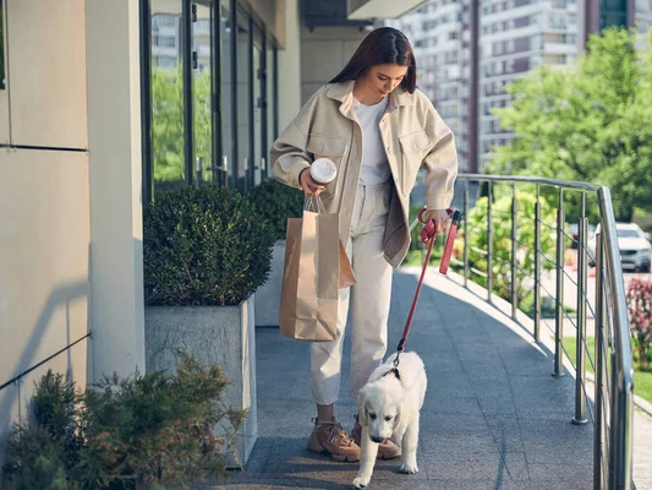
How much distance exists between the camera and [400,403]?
3.62 metres

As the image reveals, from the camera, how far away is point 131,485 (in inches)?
123

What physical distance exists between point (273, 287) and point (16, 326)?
415 cm

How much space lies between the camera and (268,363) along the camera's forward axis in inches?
242

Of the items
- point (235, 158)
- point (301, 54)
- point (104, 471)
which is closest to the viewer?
point (104, 471)

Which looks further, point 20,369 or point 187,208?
point 187,208

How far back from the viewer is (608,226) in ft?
11.4

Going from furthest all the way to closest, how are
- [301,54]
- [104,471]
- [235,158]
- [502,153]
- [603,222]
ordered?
[502,153] > [301,54] > [235,158] > [603,222] > [104,471]

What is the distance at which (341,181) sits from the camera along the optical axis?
3.92 metres

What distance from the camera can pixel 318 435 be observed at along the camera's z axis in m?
4.16

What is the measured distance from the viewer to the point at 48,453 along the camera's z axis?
2.79 meters

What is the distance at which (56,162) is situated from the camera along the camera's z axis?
133 inches

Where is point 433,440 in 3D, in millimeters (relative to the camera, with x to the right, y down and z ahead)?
(454, 822, 4451)

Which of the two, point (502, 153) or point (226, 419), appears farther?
point (502, 153)

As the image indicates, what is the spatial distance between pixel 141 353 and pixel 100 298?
248mm

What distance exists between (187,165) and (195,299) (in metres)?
2.30

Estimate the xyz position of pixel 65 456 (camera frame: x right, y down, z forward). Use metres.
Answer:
(-0.72, 0.58, 2.92)

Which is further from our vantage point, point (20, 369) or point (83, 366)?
point (83, 366)

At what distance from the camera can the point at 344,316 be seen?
408 cm

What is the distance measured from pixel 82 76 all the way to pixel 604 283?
1994 mm

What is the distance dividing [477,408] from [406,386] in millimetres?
1389

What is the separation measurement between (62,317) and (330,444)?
3.98ft

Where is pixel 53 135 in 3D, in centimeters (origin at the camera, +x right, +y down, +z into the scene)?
(-86, -35, 336)
